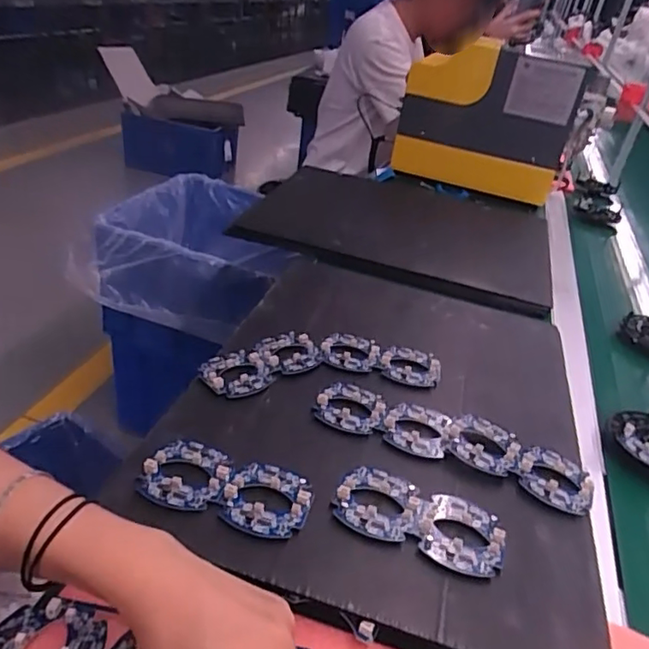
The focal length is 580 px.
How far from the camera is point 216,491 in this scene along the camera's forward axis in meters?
0.425

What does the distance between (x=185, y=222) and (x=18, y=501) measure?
1163 mm

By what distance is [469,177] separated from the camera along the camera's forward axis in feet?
3.937

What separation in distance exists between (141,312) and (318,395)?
701 mm

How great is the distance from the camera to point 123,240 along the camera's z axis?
3.862 feet

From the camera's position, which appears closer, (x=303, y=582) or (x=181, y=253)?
(x=303, y=582)

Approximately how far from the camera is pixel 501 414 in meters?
0.587

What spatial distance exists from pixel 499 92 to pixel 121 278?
0.821 m

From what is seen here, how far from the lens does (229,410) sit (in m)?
0.519

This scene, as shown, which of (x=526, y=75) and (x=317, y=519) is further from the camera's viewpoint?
(x=526, y=75)

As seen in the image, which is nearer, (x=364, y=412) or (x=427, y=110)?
(x=364, y=412)

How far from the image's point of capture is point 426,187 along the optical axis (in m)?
1.207

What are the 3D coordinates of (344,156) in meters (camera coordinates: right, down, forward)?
(0.059, -0.491, 1.679)

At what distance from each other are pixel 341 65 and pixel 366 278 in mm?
1088

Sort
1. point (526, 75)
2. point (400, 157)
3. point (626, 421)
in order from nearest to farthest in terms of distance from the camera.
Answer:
1. point (626, 421)
2. point (526, 75)
3. point (400, 157)

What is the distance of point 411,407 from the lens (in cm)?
55.0

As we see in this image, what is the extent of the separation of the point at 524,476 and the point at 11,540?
1.250 feet

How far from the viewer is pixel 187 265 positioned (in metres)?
1.132

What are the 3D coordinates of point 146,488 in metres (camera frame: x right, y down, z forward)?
(-0.131, 0.120, 0.423)

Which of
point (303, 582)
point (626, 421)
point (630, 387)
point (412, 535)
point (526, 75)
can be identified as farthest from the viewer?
point (526, 75)

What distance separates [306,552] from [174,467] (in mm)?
123

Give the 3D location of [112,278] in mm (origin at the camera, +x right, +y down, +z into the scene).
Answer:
(-422, -91, 1146)

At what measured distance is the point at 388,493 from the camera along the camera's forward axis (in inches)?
17.80
